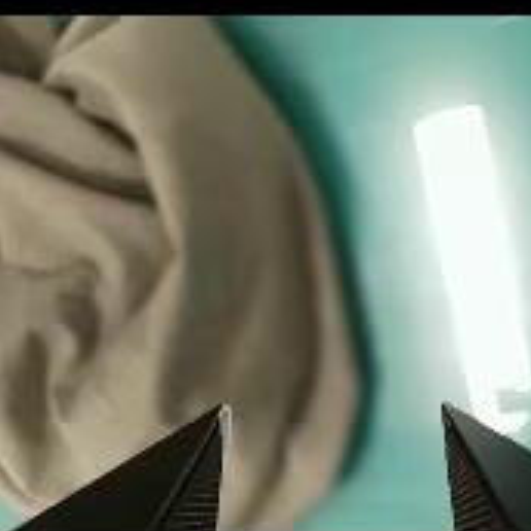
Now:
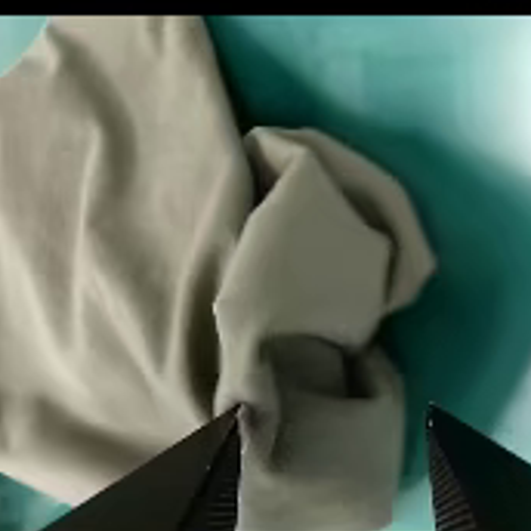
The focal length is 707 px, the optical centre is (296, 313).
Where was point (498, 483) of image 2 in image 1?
on the gripper
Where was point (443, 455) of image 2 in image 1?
on the gripper
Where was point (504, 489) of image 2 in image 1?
on the gripper
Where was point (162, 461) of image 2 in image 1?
on the gripper
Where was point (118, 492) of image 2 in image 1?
on the gripper
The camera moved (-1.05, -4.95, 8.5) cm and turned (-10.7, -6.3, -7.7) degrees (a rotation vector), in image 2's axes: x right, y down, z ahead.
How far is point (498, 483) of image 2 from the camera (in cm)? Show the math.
In image 1: it moves with the camera, so can't triangulate
Depth ≈ 12.1 cm
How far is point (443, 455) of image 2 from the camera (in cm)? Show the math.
In image 1: it moves with the camera, so can't triangulate
Depth ≈ 14.3 cm
